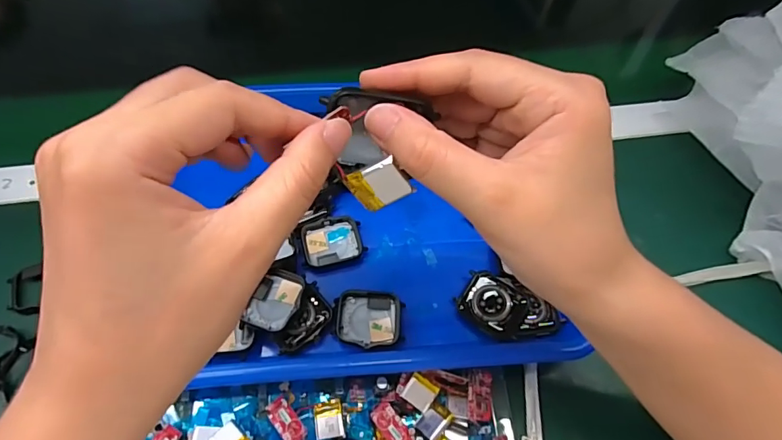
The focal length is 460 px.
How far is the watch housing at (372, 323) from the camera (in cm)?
30.9
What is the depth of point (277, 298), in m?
0.299
